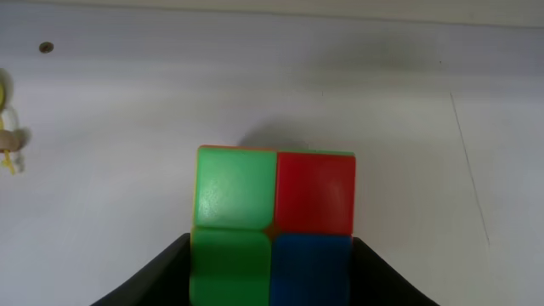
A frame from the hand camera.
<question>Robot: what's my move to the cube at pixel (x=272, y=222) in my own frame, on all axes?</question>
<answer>0 millimetres to the right / 17 millimetres up / 9 millimetres back</answer>
